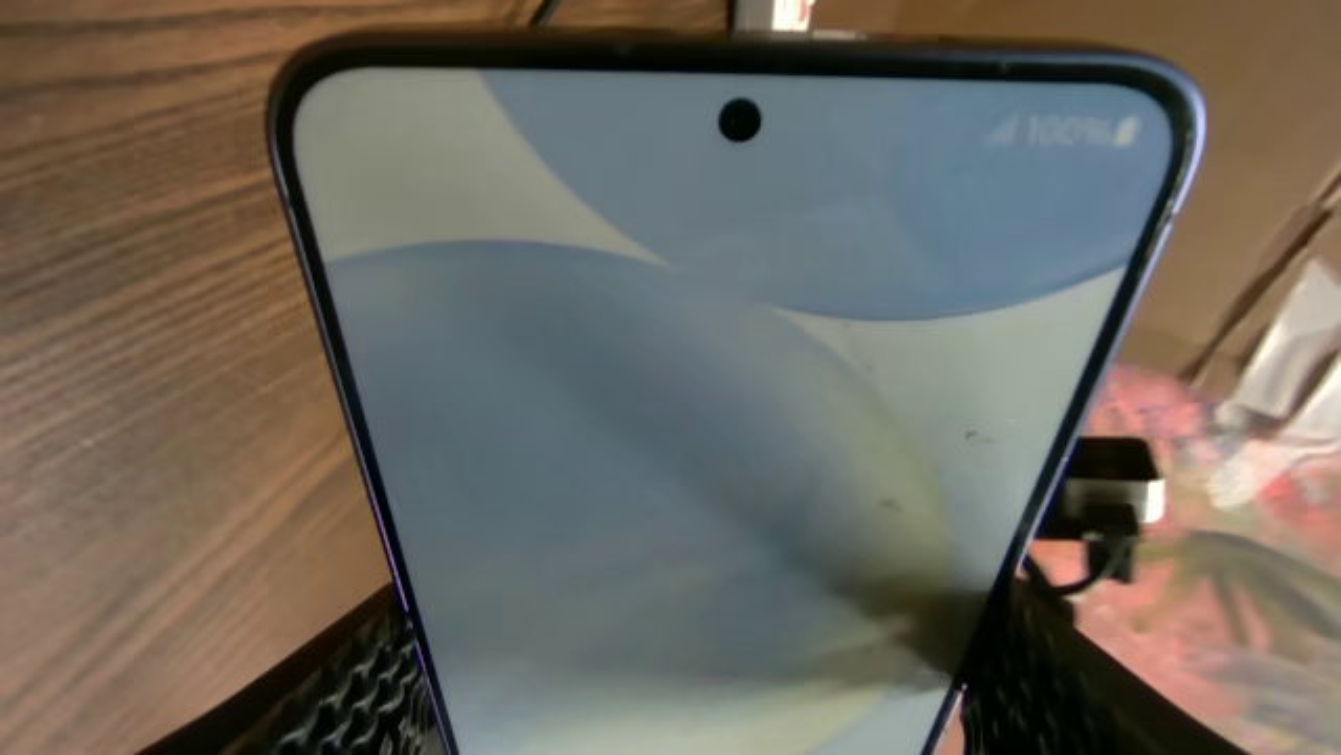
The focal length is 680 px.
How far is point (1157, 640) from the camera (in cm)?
101.8
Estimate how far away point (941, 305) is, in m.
0.062
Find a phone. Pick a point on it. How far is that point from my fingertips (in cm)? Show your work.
Where the fingertips would meet: at (665, 619), depth ≈ 9.5 cm
Phone: at (728, 275), depth ≈ 6.1 cm
Ahead = object depth − fingertip depth = 6.1 − 9.5 = -3.4 cm
Right of the fingertips ≈ 0.6 cm
Down from the fingertips ≈ -4.3 cm
Distance = √(ahead² + right² + down²) = √((-3.4)² + 0.6² + (-4.3)²) = 5.5 cm
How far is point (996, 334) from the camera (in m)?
0.064
